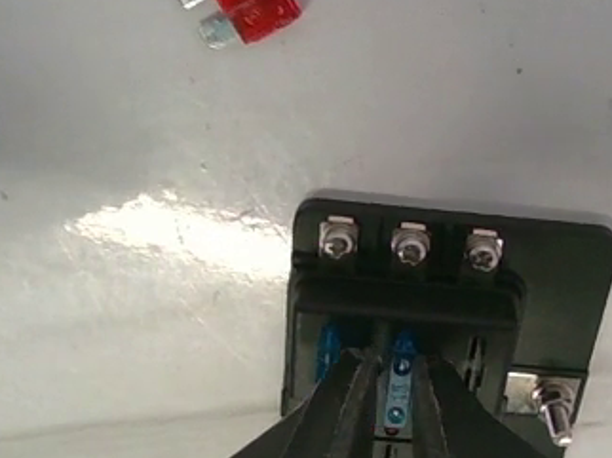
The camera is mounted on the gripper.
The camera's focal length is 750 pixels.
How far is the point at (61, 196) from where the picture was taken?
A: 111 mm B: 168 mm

B

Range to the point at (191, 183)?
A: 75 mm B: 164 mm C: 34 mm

B

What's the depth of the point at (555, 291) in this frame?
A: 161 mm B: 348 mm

A

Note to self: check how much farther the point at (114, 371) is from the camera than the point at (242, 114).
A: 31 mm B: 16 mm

A

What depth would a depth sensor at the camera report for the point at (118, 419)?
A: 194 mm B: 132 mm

A

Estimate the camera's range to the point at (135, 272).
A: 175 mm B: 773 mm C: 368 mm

A

